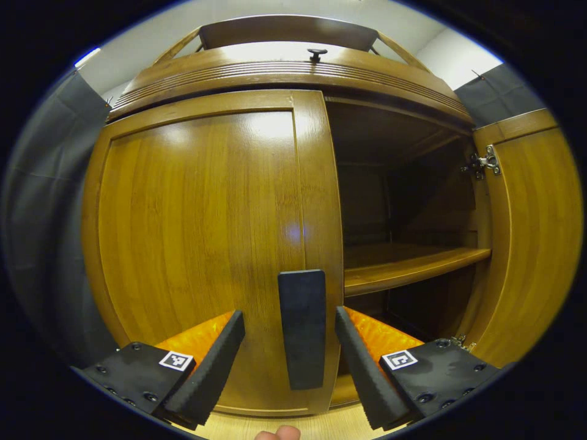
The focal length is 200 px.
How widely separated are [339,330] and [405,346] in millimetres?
64

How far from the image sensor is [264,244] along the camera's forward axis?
15.5cm

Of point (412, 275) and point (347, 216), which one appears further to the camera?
point (347, 216)

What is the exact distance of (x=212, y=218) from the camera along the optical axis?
151mm

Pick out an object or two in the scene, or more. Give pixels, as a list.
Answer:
- small knob (317, 54)

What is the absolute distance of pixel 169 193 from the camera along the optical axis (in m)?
0.146

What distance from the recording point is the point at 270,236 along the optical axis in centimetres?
15.6

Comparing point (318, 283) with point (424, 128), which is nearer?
point (318, 283)

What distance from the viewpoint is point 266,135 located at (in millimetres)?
158

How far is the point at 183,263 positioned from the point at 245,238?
63mm

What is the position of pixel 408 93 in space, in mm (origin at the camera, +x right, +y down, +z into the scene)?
(160, -198, 179)

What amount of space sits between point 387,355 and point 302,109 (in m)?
0.224

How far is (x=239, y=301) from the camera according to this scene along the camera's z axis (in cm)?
15.1

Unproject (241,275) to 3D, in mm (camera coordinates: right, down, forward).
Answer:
(-43, 52, 152)

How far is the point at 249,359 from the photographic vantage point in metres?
0.146

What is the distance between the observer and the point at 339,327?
0.127 meters

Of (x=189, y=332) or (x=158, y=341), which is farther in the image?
(x=158, y=341)

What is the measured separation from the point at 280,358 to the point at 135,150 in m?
0.285
